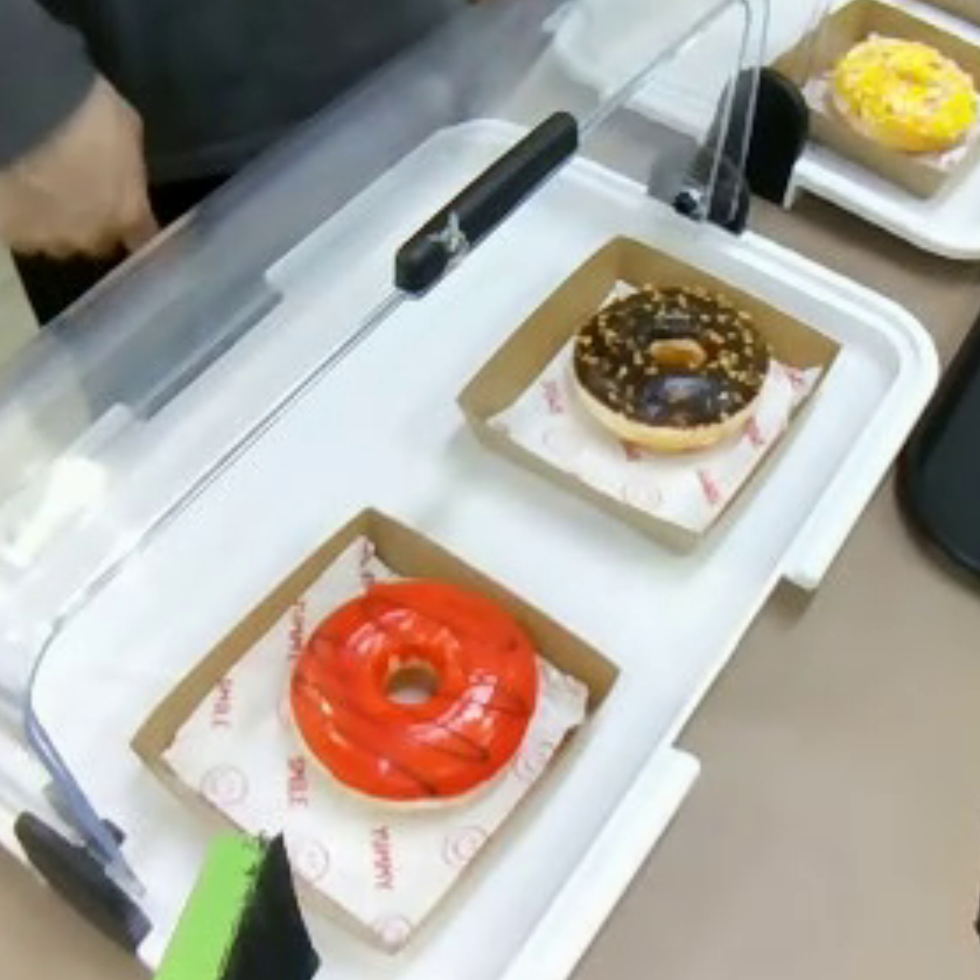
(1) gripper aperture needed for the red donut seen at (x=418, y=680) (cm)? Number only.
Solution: 9.3
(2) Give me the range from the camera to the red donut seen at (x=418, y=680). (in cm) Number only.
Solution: 49.6
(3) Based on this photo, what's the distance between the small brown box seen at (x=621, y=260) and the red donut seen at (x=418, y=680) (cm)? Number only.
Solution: 25.1
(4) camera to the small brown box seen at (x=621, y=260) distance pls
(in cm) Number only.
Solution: 63.8
